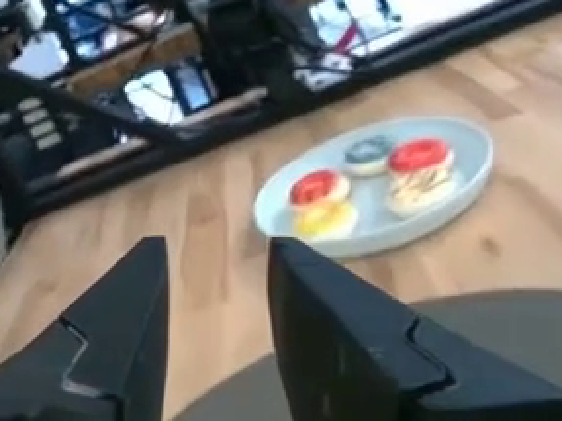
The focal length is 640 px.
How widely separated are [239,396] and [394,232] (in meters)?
0.153

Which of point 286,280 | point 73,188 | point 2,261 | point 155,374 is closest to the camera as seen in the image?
point 155,374

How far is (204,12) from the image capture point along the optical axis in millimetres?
693

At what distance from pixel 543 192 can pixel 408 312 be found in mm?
396

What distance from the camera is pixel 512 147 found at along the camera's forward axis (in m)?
0.516

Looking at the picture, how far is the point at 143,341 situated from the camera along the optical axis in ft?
0.233

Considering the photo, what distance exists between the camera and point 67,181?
0.806 metres

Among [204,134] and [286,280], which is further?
[204,134]

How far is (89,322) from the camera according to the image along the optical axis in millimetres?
73

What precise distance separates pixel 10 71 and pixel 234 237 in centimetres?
37.2

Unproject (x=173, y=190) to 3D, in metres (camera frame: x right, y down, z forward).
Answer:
(-0.120, -0.022, 0.698)

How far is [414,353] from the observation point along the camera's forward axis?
0.073 m

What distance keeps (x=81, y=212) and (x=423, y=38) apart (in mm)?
452

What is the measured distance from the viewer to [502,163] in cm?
50.2

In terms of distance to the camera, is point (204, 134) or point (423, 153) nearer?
point (423, 153)

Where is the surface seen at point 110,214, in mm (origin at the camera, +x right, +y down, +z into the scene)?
(-193, 5, 706)

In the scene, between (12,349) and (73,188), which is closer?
(12,349)

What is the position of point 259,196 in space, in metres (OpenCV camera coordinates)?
(-0.020, -0.012, 0.551)

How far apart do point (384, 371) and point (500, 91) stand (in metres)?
0.587

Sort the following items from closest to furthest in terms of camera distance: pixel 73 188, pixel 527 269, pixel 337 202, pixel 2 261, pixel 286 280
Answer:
pixel 286 280, pixel 527 269, pixel 337 202, pixel 2 261, pixel 73 188

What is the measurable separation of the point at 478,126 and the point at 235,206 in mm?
220

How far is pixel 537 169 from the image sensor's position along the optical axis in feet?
1.563

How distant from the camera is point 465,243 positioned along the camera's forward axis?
429mm
